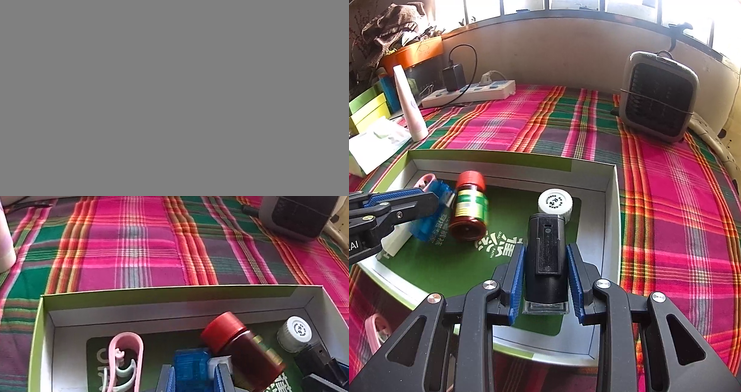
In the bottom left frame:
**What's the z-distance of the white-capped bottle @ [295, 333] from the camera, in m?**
Along the camera's viewing axis, the white-capped bottle @ [295, 333] is 0.173 m out.

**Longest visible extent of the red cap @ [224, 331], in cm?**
The longest side of the red cap @ [224, 331] is approximately 2.7 cm.

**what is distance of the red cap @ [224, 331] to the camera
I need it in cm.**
The red cap @ [224, 331] lies at roughly 14.8 cm from the camera.

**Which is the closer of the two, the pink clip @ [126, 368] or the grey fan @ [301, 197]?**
Between the pink clip @ [126, 368] and the grey fan @ [301, 197], the lens is nearest to the pink clip.

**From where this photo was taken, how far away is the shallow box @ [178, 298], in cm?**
The shallow box @ [178, 298] is at a depth of 15.9 cm.

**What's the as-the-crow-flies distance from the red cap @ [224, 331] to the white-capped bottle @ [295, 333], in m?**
The direct distance between the red cap @ [224, 331] and the white-capped bottle @ [295, 333] works out to 0.069 m.

